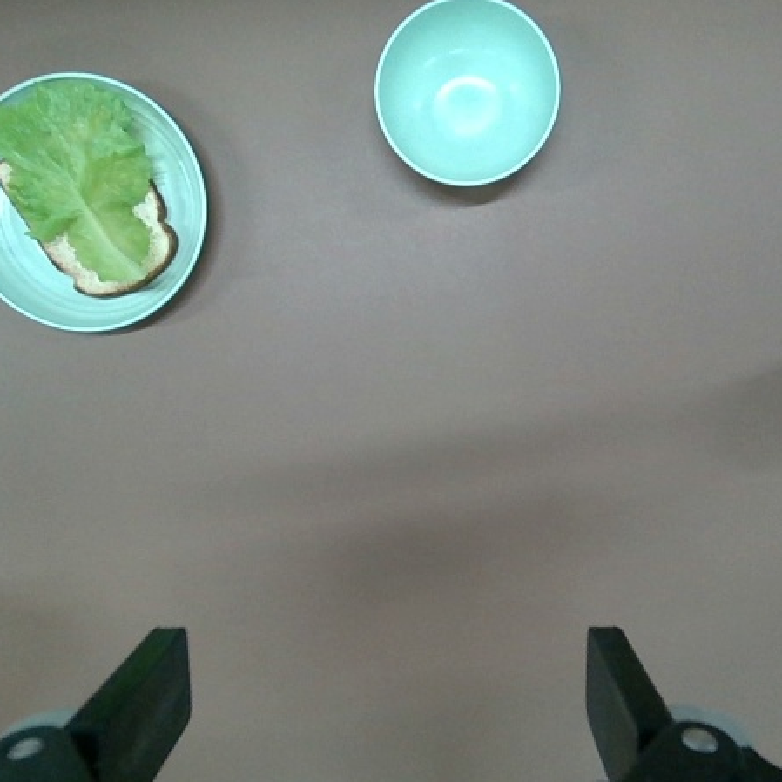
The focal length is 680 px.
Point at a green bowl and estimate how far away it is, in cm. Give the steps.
Position in the image: (467, 74)
Endpoints: (375, 89), (559, 89)
Apparent size = 559 - 375 = 184 px
True size ≈ 13.8 cm
Distance = focal length * true size / apparent size = 680 * 13.8 / 184 = 51.0 cm
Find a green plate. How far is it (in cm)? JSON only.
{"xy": [11, 262], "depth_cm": 55.1}
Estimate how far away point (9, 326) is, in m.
0.567
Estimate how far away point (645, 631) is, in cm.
59.7
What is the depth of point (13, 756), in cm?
10.1
